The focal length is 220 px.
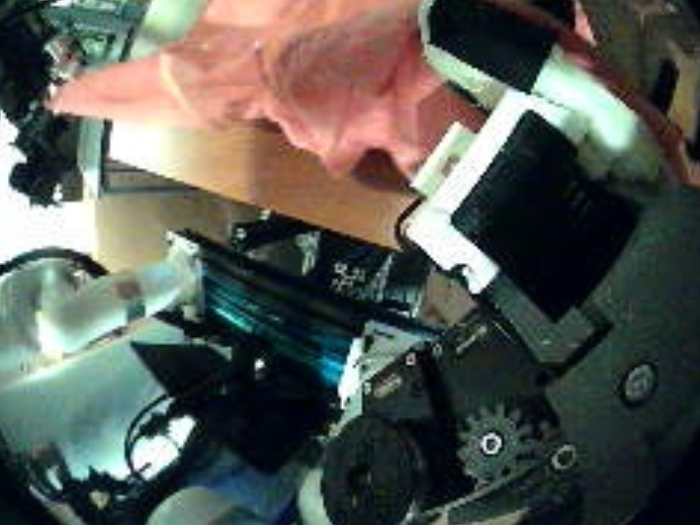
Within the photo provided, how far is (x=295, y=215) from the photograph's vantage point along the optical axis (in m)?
0.226

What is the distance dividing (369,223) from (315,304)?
165mm

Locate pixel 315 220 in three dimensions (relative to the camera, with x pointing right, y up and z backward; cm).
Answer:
(-3.4, 4.1, -21.9)

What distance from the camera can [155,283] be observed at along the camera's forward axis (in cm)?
33.2

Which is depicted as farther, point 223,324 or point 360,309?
point 223,324

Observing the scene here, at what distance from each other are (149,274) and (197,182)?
215 mm

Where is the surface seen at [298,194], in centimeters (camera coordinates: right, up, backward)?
(-5.3, 6.9, -21.7)

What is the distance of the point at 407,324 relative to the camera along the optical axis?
0.290 metres

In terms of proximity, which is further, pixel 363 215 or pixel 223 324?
pixel 223 324

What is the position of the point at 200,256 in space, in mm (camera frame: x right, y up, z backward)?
(-294, 2, -390)

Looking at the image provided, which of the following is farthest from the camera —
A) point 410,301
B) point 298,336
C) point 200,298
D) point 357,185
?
point 410,301

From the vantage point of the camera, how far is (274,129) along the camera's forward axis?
20.5cm

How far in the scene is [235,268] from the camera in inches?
14.24

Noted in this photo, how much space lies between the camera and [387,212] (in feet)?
0.626

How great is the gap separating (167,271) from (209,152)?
26.5 centimetres

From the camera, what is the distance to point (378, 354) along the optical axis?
0.952ft

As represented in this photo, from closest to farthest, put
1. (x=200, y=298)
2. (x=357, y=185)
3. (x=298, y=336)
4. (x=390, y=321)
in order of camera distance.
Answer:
(x=357, y=185)
(x=390, y=321)
(x=298, y=336)
(x=200, y=298)

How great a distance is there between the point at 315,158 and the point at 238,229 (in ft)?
0.874

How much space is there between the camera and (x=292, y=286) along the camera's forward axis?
1.099 ft

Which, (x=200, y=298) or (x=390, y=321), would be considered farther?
(x=200, y=298)

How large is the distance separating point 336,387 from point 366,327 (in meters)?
0.142

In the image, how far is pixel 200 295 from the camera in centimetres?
41.8

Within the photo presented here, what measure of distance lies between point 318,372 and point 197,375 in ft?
0.812
